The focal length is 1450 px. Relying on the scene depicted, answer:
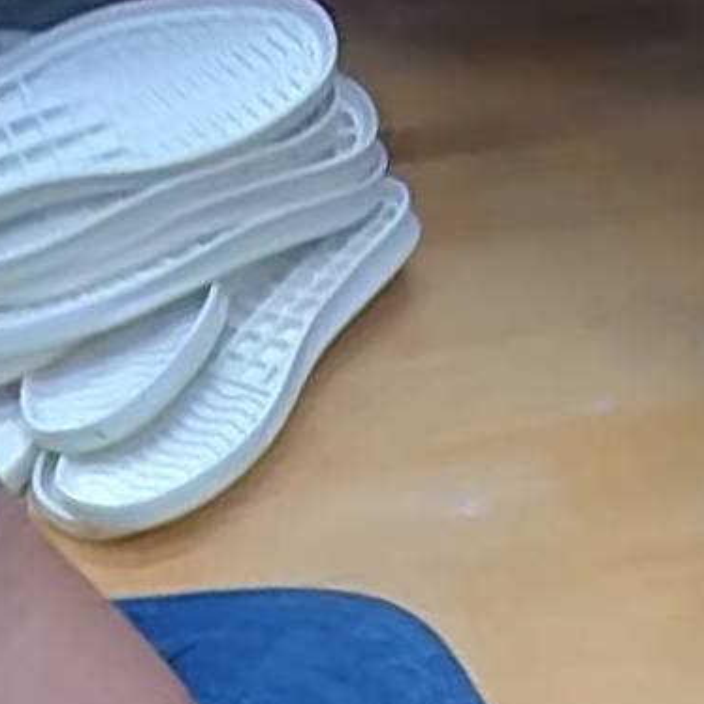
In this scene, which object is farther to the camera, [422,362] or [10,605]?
[422,362]

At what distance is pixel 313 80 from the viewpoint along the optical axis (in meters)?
0.821

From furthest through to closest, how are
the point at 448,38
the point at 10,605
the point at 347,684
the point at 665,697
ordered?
the point at 448,38
the point at 665,697
the point at 347,684
the point at 10,605

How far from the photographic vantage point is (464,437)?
813 mm

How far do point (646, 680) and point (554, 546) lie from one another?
9.1cm

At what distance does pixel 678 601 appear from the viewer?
71.5 cm

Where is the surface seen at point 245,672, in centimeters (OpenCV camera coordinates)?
(-3.0, 8.9, 39.8)

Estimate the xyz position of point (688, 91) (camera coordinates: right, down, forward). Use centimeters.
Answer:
(25.8, -19.9, 112.1)

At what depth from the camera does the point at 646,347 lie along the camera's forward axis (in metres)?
0.885

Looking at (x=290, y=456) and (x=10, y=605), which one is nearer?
(x=10, y=605)

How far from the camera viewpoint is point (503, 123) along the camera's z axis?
1.122 meters

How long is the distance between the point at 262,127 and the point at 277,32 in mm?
51

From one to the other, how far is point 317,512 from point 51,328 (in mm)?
171

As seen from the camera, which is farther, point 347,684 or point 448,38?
point 448,38

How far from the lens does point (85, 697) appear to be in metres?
0.327

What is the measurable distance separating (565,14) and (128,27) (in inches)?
14.04

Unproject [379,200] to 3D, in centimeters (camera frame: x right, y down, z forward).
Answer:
(1.7, -8.8, 86.4)

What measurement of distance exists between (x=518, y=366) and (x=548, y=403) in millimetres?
38

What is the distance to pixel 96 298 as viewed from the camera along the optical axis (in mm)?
784

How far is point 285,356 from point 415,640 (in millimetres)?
402

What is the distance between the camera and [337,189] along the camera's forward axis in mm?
850

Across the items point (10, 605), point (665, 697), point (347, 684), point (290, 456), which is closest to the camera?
point (10, 605)

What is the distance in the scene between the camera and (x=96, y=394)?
0.783m
